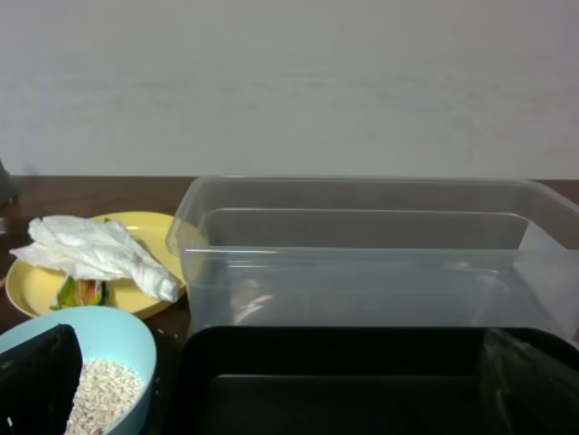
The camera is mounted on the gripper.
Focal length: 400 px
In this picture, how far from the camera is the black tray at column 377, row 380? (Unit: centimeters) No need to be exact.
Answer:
About 29 cm.
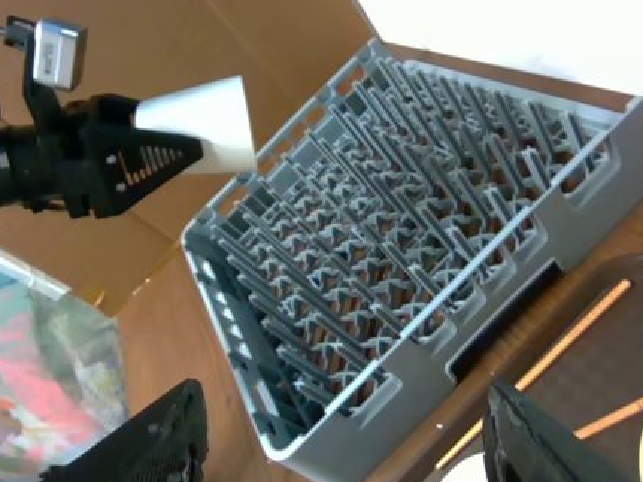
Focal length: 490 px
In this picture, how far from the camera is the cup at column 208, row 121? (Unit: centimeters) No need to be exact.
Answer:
About 36 cm.
